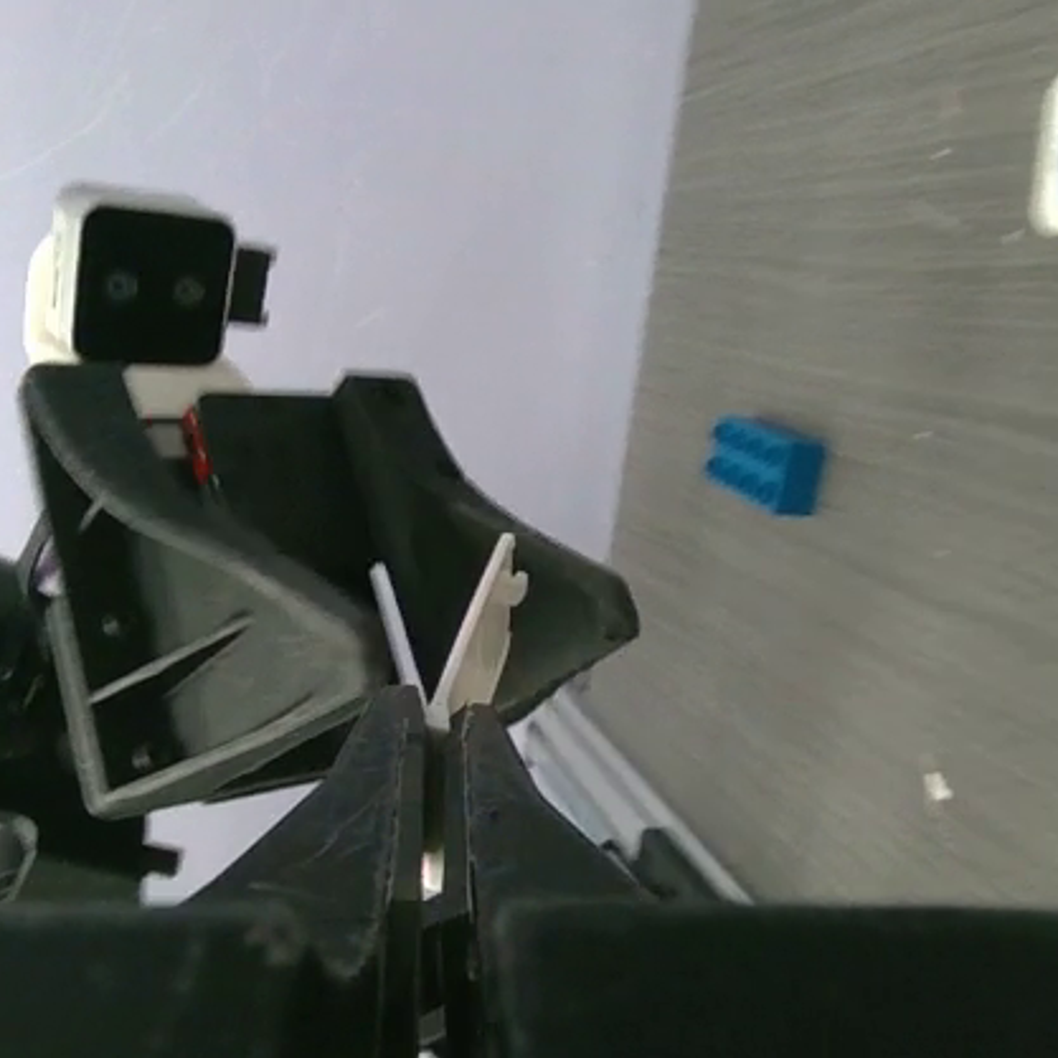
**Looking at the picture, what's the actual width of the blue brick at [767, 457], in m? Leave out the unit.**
0.034

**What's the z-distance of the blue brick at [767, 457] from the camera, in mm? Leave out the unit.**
464

